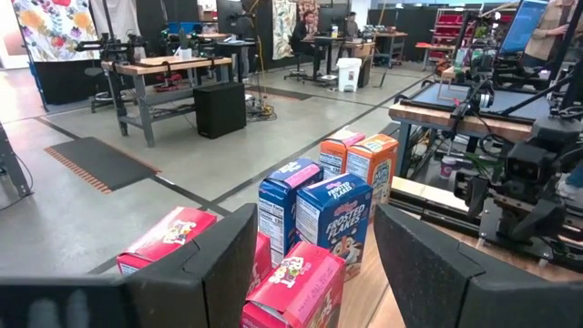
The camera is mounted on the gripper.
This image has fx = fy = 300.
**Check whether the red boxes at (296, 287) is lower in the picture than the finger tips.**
yes

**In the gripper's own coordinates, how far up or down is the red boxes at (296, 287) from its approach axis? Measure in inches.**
3.1 in down

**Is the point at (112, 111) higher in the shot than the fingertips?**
yes

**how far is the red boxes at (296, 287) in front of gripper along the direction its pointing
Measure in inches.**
2.0 in

